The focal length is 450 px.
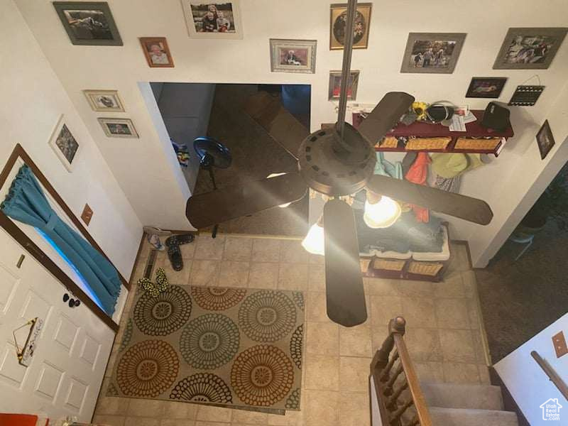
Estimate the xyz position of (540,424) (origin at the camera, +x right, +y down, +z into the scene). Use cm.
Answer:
(179, 148, 316)

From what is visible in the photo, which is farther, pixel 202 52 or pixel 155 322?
pixel 155 322

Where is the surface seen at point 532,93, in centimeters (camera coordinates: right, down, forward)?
(166, -80, 302)

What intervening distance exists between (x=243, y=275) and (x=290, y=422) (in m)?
1.49

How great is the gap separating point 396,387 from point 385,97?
8.60 ft

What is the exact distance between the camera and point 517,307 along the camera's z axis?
14.4 feet

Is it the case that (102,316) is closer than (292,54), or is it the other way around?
(292,54)

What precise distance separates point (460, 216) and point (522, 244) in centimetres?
363

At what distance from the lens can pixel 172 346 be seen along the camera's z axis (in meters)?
4.34

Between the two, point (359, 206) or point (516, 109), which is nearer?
point (516, 109)

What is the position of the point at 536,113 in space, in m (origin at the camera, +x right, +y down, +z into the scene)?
(1.78, -0.70, 3.18)

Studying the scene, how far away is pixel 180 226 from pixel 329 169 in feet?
12.4

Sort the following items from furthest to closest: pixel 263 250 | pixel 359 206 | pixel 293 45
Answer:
pixel 263 250, pixel 359 206, pixel 293 45

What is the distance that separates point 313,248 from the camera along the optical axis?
2.19 meters

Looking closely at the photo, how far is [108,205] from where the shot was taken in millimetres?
4184

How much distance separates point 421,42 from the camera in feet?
9.19

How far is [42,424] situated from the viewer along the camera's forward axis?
3.03 metres

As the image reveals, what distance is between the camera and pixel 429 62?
2.91 metres

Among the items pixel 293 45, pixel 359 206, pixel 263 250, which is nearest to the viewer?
pixel 293 45

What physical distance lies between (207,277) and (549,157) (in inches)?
128

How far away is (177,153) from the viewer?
498 centimetres

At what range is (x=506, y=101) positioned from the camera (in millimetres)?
3125

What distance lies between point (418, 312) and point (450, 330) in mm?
330
